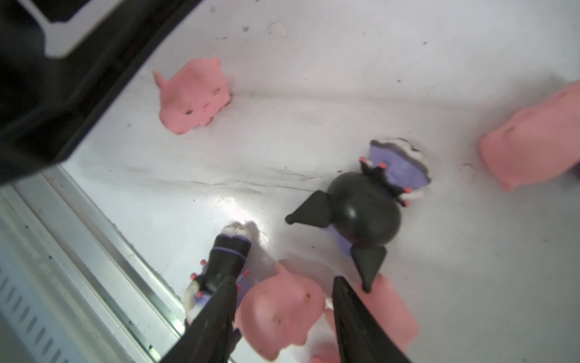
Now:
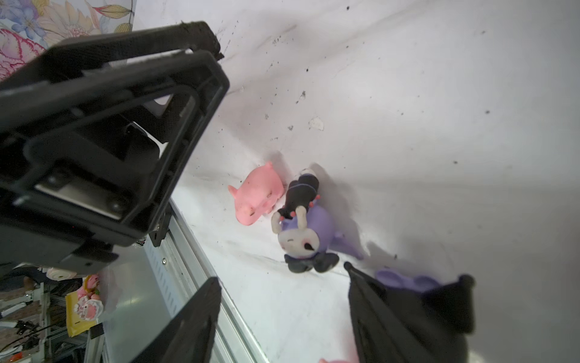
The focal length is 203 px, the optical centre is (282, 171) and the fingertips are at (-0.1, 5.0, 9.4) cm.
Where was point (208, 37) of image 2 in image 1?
out of view
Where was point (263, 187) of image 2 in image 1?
[206, 81]
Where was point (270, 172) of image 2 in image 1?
[216, 69]
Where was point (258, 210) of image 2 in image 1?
[196, 111]
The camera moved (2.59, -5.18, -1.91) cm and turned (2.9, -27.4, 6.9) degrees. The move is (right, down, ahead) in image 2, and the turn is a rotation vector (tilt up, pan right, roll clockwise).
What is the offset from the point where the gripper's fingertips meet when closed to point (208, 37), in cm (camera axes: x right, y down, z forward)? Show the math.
Match in image 1: out of view, so can't triangulate
Estimated depth ~ 11.2 cm
Right of the camera ~ -4.1 cm
Down from the camera ~ -6.9 cm
Offset = (right, down, depth) - fingertips = (-4.1, -6.9, 11.2) - (-0.1, 5.0, 9.4) = (-4.0, -11.9, 1.8) cm
Between the fingers? no
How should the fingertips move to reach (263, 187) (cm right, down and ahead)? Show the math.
Match in image 1: (206, 81)
Lens distortion: small
Corrected for the turn = (206, 81) rotated by (-2.9, 27.4, -6.9) degrees = (298, 102)
Shift in y = 102 - 187 = -85 px
Pixels from centre = 102 - 171 = -69 px
Depth = (focal length * move down - pixels from centre * move ahead) / shift = (203 * (-5.18) - (-69) * (-1.91)) / (-85) = (-1051.54 - 131.79) / (-85) = -1183.33 / (-85) = 13.9 cm
Right of the camera = (x - centre x) * depth / focal length = (263 - 282) * 13.9 / 203 = -1.3 cm
Down from the camera = (y - centre y) * depth / focal length = (187 - 171) * 13.9 / 203 = 1.1 cm
Offset = (right, down, depth) - fingertips = (-1.3, 1.1, 13.9) - (-0.1, 5.0, 9.4) = (-1.2, -3.9, 4.5) cm
Between the fingers? no
